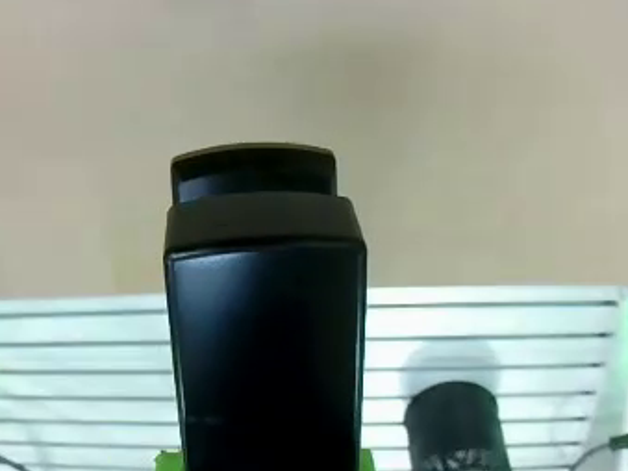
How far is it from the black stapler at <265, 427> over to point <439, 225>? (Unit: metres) It's about 0.223 metres.
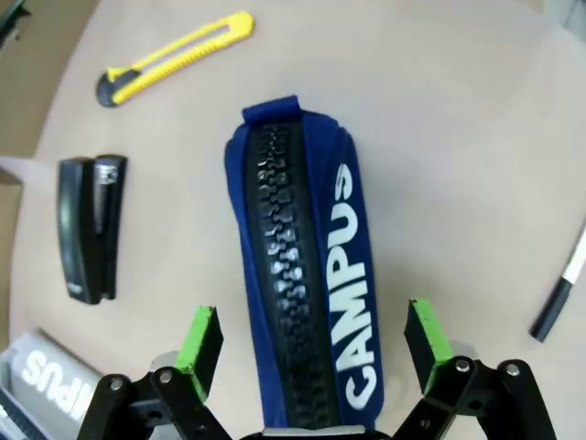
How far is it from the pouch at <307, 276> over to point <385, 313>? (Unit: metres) It's about 0.109 metres.
